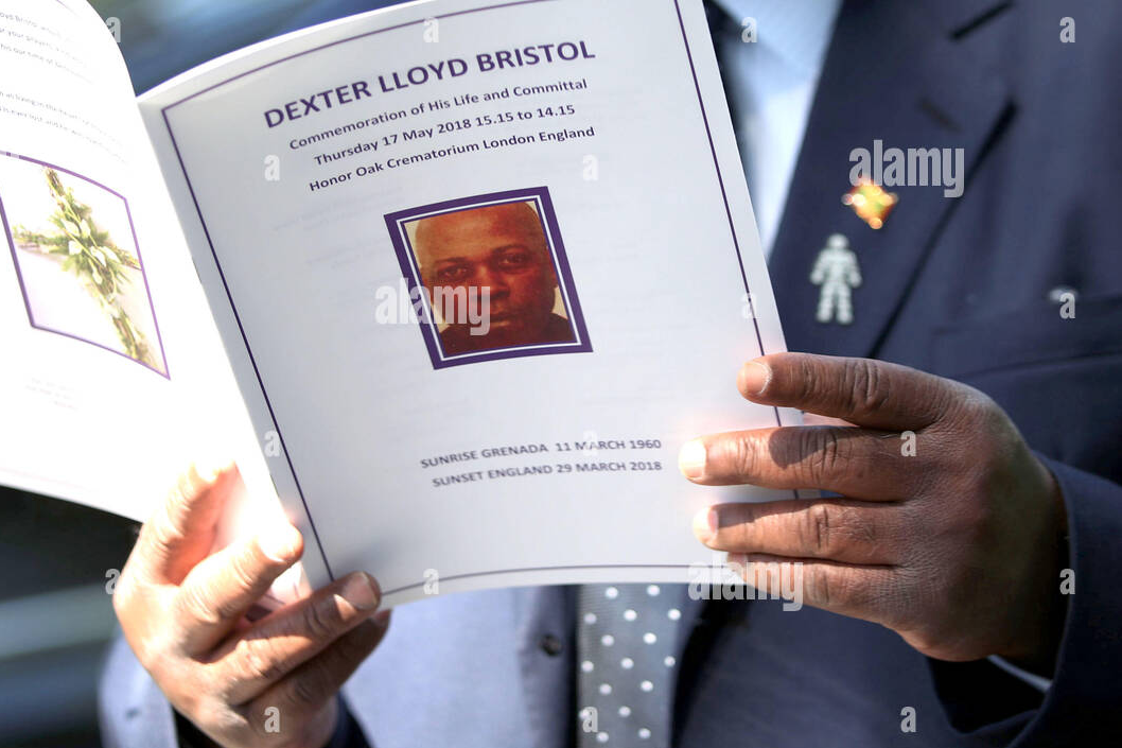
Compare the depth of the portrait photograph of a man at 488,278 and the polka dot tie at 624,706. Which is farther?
Probably the polka dot tie.
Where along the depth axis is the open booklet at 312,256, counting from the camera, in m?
Depth: 0.638 meters.
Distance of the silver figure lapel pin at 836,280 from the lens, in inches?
Estimated at 30.1 inches.
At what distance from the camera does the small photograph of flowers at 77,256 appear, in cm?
67.9 centimeters.
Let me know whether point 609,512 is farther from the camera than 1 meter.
No.
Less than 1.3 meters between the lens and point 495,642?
Yes.
